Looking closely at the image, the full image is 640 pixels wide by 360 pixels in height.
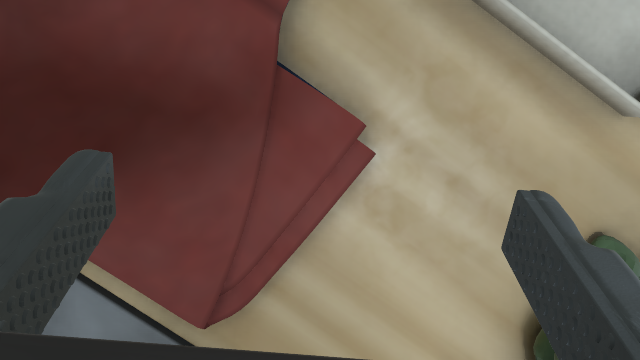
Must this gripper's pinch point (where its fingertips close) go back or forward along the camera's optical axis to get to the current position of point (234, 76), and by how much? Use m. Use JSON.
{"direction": "forward", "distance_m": 0.251}

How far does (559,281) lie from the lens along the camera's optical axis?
0.132 meters

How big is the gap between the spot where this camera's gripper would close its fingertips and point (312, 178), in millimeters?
272

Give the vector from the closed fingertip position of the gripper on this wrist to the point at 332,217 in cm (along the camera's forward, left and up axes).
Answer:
(29.9, -1.1, -2.4)

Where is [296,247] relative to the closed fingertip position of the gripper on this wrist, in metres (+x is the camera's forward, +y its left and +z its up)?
(0.283, 0.017, -0.046)

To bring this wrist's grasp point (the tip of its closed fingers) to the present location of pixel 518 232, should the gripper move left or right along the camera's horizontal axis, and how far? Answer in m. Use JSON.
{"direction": "right", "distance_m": 0.056}

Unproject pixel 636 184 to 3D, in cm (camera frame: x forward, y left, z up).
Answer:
(46.8, -25.5, -0.4)

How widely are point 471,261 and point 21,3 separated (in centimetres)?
38.7

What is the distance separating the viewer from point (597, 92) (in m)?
0.445

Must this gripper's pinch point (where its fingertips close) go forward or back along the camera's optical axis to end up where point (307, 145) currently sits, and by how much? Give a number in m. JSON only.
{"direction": "forward", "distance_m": 0.267}

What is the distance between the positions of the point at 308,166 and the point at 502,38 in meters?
0.179

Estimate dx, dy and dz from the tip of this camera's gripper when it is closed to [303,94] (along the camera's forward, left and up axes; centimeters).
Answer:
(26.0, 1.1, 6.9)

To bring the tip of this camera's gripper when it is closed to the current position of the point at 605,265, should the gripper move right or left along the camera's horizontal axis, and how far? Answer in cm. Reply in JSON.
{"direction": "right", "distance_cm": 6.4}

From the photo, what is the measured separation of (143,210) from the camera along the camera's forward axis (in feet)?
1.401

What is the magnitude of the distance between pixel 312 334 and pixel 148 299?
0.136m

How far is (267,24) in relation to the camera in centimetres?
41.3

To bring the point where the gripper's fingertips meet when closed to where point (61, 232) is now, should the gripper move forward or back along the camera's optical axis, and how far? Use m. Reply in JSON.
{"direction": "back", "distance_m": 0.039}

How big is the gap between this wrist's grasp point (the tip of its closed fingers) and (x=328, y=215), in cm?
29.9

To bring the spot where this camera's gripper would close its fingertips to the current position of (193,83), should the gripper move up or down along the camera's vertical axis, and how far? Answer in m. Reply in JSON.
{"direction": "up", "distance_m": 0.075}

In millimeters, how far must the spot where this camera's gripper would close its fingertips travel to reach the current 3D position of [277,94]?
270
